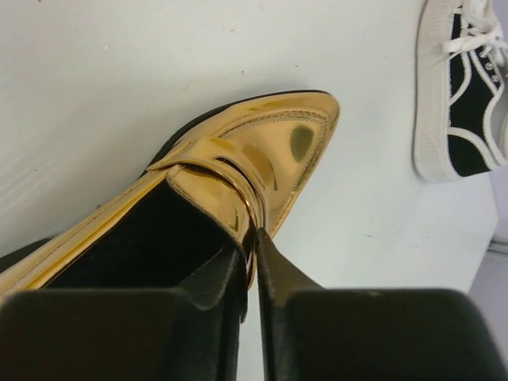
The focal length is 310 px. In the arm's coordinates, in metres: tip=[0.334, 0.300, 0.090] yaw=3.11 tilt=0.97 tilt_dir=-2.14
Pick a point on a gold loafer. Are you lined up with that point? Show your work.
Gold loafer: pixel (242, 162)
Spot straight below the gripper: (181, 215)
Error right in the picture ≈ -0.001 m
Error up in the picture ≈ 0.035 m
Picture right, in the arm's axes = (cos(yaw), sin(yaw)) = (cos(3.11), sin(3.11)) = (-1.000, 0.032)
Picture up, in the arm's axes = (-sin(yaw), cos(yaw)) = (-0.032, -1.000)
Move = error right × picture right + error up × picture up = -0.001 × (-1.000, 0.032) + 0.035 × (-0.032, -1.000) = (0.000, -0.035) m
New position = tip + move = (0.334, 0.300) + (0.000, -0.035) = (0.334, 0.265) m
Distance to move = √(0.000² + (-0.035)²) = 0.035 m
Lined up (within 0.02 m)? 0.035 ≥ 0.02, so no
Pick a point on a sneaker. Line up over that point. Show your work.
Sneaker: pixel (463, 48)
Spot straight below the gripper: (181, 215)
Error right in the picture ≈ 0.309 m
Error up in the picture ≈ 0.162 m
Picture right, in the arm's axes = (cos(yaw), sin(yaw)) = (cos(3.11), sin(3.11)) = (-1.000, 0.032)
Picture up, in the arm's axes = (-sin(yaw), cos(yaw)) = (-0.032, -1.000)
Move = error right × picture right + error up × picture up = 0.309 × (-1.000, 0.032) + 0.162 × (-0.032, -1.000) = (-0.314, -0.152) m
New position = tip + move = (0.334, 0.300) + (-0.314, -0.152) = (0.020, 0.148) m
Distance to move = √((-0.314)² + (-0.152)²) = 0.349 m
Lined up before the move (within 0.02 m)? 0.349 ≥ 0.02, so no
